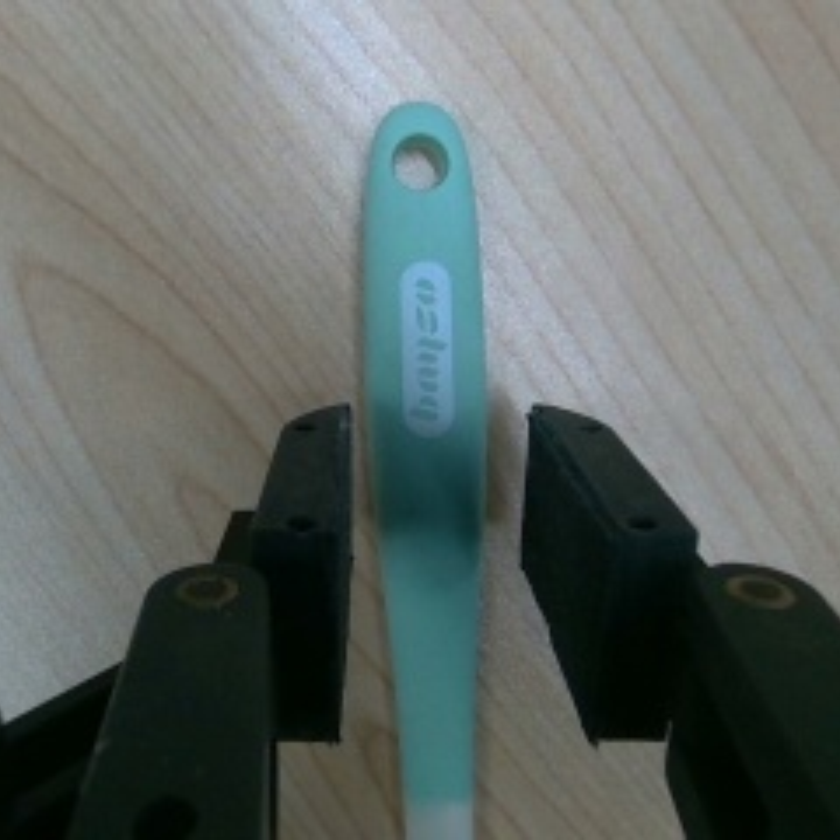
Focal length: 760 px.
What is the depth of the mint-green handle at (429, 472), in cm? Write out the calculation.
Physical size ≈ 1.4 cm
Endpoints: (372, 472), (484, 472)
Size in the image = 484 - 372 = 112 px
Depth = focal length · physical size / size in the image = 760 · 1.4 / 112 = 9.5 cm
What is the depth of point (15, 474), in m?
0.114
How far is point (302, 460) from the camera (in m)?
0.082
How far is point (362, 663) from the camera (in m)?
0.123
